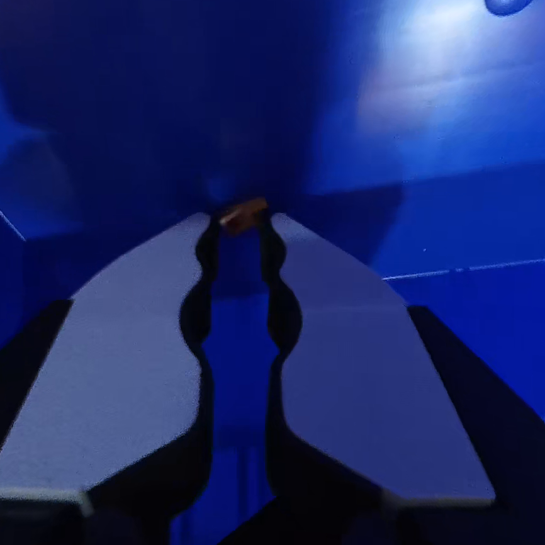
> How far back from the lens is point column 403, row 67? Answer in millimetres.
108
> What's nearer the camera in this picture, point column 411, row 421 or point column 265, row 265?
point column 411, row 421
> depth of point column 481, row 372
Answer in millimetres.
85
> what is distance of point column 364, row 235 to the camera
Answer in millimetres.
153
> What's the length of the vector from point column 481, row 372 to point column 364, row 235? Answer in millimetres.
74
